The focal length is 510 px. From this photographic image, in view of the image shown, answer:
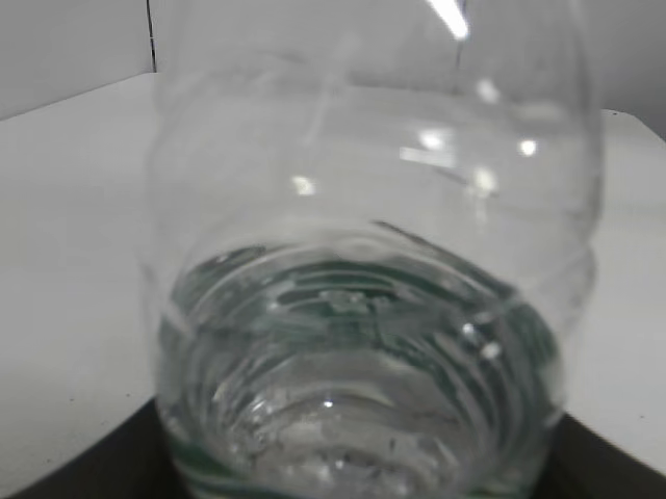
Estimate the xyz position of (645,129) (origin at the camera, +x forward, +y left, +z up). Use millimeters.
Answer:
(466, -282, 93)

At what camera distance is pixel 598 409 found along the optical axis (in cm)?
19.4

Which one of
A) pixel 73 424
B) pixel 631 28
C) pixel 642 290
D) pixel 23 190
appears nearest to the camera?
pixel 73 424

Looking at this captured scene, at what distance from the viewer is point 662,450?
179 mm

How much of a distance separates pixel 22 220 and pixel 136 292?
0.11 meters

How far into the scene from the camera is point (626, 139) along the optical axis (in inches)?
17.34

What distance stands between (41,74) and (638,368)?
19.74 inches

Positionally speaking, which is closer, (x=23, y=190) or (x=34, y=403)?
(x=34, y=403)

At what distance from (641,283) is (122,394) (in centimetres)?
24.9

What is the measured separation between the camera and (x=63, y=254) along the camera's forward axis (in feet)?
0.90

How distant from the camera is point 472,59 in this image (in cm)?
51.3

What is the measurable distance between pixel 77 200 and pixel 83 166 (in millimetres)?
54

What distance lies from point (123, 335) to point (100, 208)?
0.411 feet

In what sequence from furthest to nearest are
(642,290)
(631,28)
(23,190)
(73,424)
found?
1. (631,28)
2. (23,190)
3. (642,290)
4. (73,424)

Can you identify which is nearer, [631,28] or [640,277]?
[640,277]

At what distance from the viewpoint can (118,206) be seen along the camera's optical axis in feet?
1.05

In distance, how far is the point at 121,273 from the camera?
0.26 meters

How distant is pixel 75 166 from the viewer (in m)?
0.37

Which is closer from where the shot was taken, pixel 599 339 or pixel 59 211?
pixel 599 339

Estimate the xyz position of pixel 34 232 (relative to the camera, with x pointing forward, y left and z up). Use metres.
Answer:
(0.292, 0.169, 0.000)

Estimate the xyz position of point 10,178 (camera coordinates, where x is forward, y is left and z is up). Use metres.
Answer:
(0.350, 0.218, 0.037)

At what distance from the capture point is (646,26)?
1.672ft

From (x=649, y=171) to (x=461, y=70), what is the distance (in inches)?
8.08
